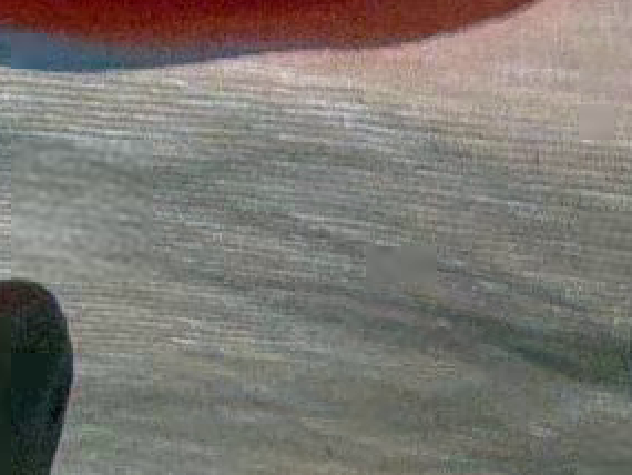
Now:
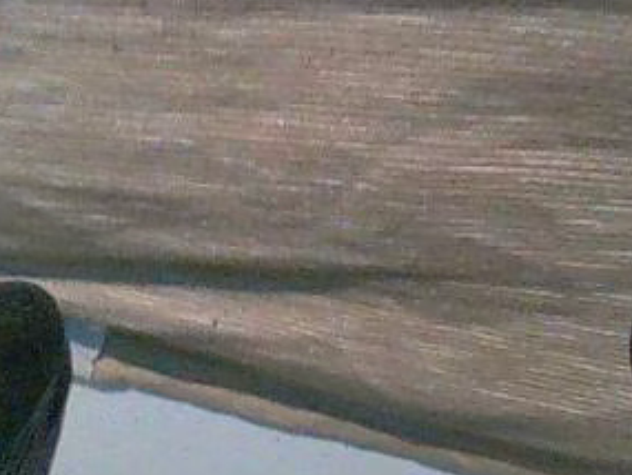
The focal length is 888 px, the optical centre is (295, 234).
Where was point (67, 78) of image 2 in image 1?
out of view
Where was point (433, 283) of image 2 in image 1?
out of view
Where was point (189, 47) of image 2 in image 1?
out of view
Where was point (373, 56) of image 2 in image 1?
out of view
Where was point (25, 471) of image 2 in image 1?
on the gripper
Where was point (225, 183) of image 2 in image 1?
out of view
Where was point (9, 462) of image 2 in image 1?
on the gripper
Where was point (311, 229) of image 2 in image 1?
out of view
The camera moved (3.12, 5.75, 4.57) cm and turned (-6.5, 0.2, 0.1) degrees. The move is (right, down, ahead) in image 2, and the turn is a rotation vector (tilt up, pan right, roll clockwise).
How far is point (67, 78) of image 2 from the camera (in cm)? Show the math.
In image 1: out of view, so can't triangulate
Estimated depth ≈ 14.0 cm
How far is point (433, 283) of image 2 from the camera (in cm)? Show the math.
In image 1: out of view, so can't triangulate
Estimated depth ≈ 15.3 cm
